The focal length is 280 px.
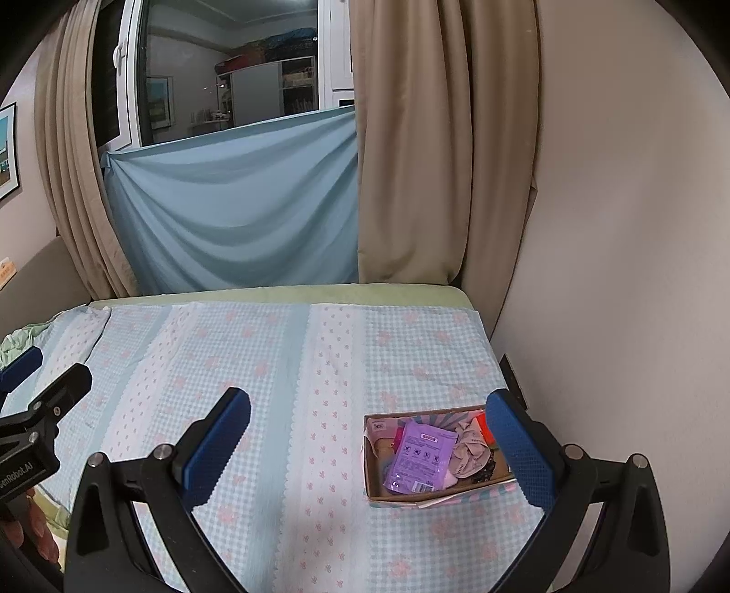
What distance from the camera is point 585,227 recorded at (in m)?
0.464

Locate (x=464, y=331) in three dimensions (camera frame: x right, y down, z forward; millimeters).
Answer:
(280, 64, 748)

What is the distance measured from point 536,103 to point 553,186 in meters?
0.243

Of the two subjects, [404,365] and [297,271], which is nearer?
[404,365]

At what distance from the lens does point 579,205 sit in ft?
1.537

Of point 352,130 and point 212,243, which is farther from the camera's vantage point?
point 212,243

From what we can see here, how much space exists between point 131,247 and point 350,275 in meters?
1.032

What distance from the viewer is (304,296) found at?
88.9cm

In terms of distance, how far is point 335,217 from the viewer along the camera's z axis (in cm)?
99.4

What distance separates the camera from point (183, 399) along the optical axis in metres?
0.570

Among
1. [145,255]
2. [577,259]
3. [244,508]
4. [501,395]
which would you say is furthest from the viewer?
[145,255]

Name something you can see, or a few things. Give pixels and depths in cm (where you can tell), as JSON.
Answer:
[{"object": "small open cardboard box", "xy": [373, 475], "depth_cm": 41.3}, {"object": "beige scrunchie", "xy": [470, 449], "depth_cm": 41.8}, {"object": "white wall", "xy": [616, 274]}, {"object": "purple packet", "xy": [420, 456], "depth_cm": 42.5}, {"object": "blue sheet", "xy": [228, 219], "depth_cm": 94.9}, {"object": "dark scrunchie", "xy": [485, 472], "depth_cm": 40.1}]

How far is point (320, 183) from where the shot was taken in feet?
2.966

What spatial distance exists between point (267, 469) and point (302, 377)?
24.2 cm

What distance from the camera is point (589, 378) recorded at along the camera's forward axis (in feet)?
1.499

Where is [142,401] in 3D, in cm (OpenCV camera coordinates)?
(-59.9, 25.0, 54.7)

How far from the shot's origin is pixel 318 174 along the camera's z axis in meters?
0.885

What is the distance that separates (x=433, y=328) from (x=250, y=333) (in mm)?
522
